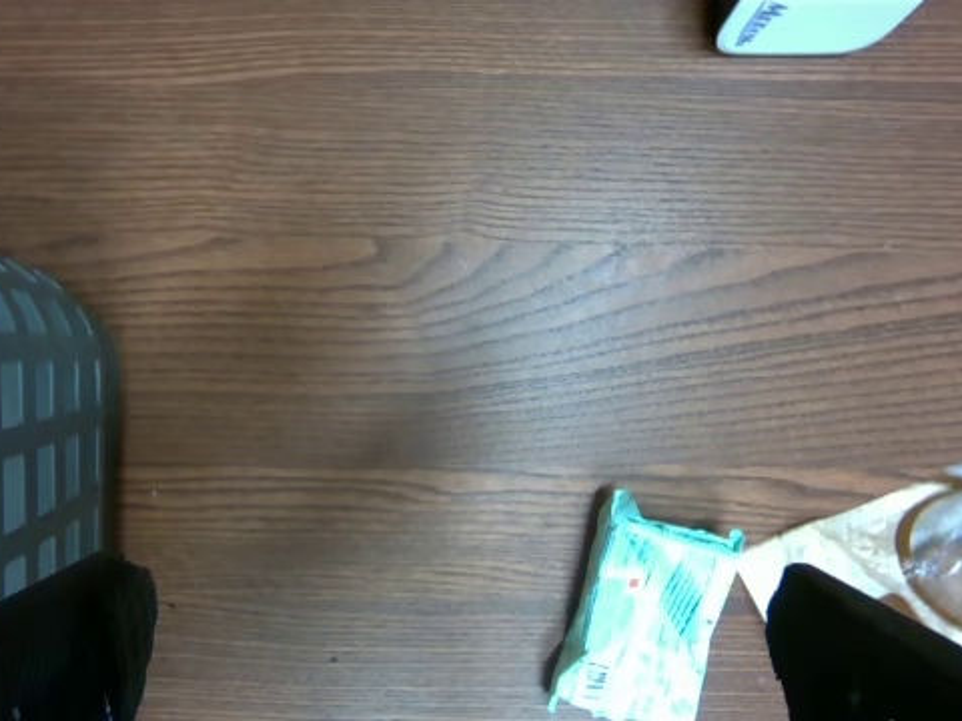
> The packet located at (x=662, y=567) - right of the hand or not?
Yep.
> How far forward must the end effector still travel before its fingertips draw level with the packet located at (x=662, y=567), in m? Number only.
0.176
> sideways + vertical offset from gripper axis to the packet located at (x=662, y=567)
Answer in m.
right: 0.105, then down: 0.163
